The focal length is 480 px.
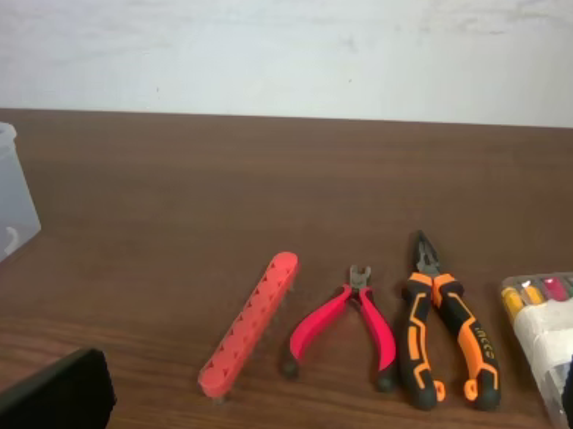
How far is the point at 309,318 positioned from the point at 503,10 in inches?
16.62

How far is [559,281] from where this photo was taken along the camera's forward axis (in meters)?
0.304

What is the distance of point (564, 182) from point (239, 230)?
329mm

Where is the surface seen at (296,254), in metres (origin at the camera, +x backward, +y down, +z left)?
(-0.399, 0.033, -0.010)

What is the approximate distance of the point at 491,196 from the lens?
44.7 centimetres

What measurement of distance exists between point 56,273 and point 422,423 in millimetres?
305

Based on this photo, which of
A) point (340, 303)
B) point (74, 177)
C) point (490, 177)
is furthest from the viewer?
point (74, 177)

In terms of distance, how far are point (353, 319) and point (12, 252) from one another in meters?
0.303

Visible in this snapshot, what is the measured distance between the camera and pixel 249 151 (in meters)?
0.566

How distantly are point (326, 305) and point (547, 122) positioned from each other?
418 mm

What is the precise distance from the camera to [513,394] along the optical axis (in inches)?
10.70

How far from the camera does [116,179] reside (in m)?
0.533

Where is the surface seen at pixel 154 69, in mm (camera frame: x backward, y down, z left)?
(-659, -198, 177)

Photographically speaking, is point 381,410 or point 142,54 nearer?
point 381,410

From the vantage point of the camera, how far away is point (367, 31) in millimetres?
562

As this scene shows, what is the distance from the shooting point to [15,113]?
2.378 ft

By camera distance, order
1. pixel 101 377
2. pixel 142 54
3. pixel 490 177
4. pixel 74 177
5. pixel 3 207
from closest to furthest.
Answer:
pixel 101 377
pixel 3 207
pixel 490 177
pixel 74 177
pixel 142 54

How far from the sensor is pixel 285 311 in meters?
0.346

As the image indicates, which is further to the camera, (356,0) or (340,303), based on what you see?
(356,0)

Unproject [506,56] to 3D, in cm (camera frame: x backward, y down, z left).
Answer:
(-53.6, -18.8, -26.2)

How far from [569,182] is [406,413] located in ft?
1.060

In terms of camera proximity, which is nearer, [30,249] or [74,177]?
[30,249]

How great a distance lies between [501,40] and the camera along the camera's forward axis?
52.8 cm
